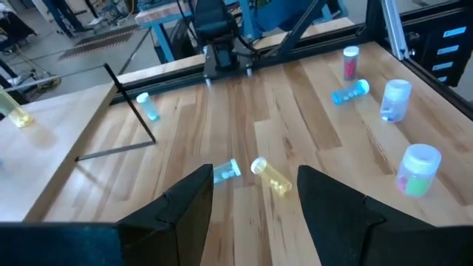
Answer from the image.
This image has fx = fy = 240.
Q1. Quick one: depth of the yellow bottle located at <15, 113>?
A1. 14.0 inches.

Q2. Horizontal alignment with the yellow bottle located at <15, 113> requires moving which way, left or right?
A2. Left.

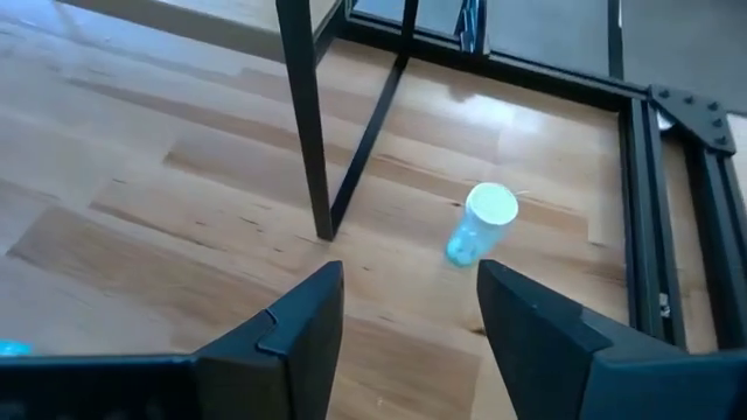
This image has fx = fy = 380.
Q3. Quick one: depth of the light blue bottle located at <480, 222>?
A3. 7.8 inches.

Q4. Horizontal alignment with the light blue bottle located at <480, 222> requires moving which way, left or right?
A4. Right.

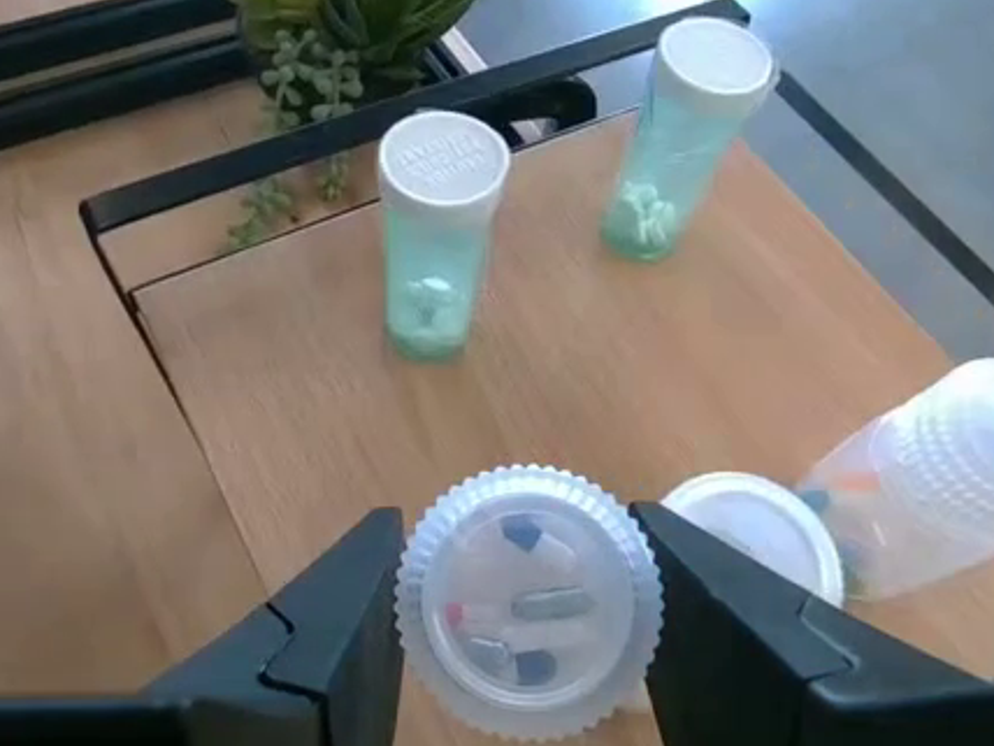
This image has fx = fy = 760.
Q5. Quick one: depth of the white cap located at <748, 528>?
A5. 5.7 inches.

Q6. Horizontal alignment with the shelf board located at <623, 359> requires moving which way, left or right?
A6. Right.

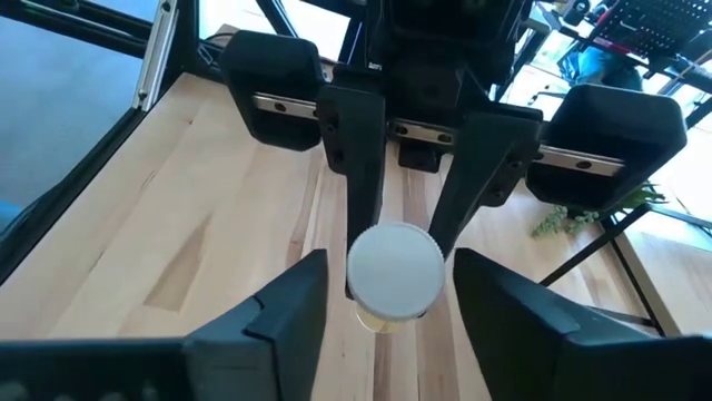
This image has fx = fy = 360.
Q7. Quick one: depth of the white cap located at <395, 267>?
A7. 3.8 inches.

